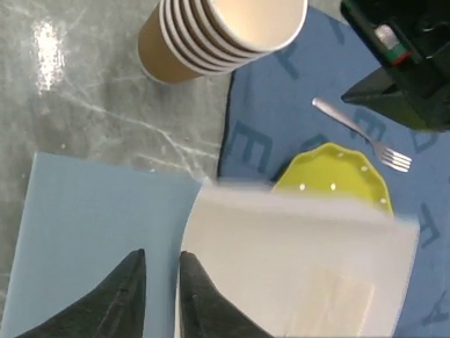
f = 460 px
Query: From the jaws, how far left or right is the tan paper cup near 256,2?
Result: 6.0 cm right
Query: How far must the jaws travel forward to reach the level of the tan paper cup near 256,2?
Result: approximately 23.3 cm
